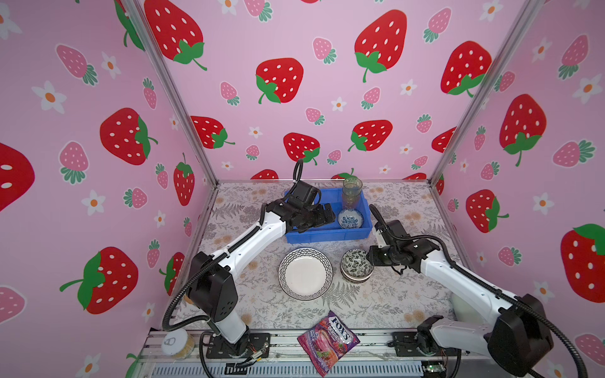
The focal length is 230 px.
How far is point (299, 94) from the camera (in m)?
0.923
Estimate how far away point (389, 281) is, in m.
0.898
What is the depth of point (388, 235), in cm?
67.2
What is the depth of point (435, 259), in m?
0.553
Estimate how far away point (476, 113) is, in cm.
95.3
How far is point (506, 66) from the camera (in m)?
0.809
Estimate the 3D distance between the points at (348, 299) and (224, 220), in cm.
65.8
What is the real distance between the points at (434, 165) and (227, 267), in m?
1.155
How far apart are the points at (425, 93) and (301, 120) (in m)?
0.522
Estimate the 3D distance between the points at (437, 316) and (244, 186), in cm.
100.6
